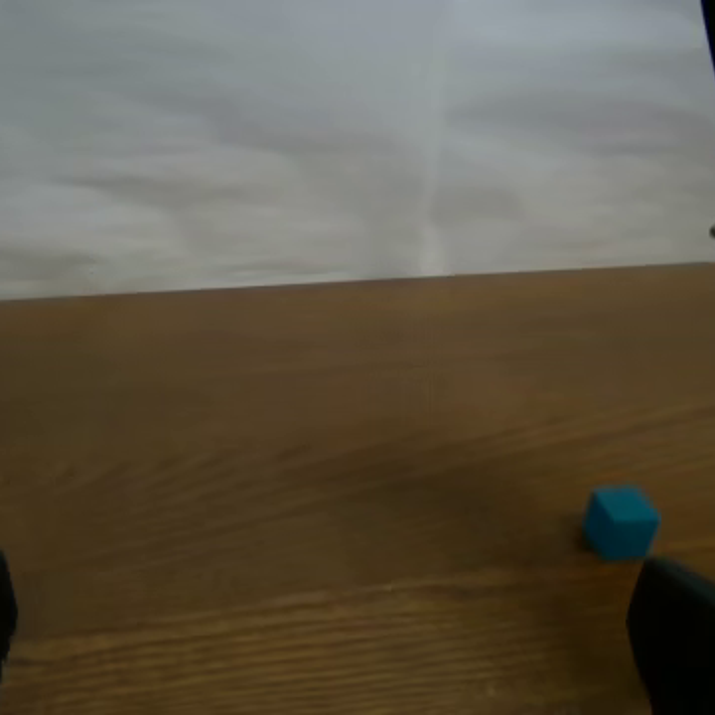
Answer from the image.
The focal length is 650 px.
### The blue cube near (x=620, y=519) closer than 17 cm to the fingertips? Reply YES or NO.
NO

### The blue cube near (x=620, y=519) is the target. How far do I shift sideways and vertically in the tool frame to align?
right: 14.8 cm, then down: 15.2 cm

